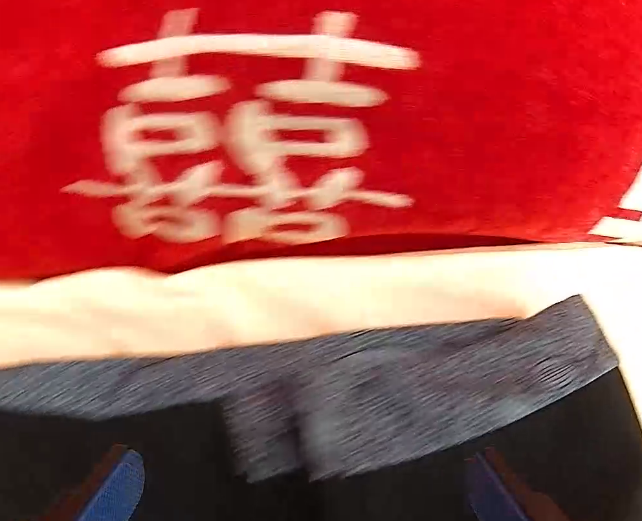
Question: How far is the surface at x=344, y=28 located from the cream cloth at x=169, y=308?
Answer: Roughly 20.8 cm.

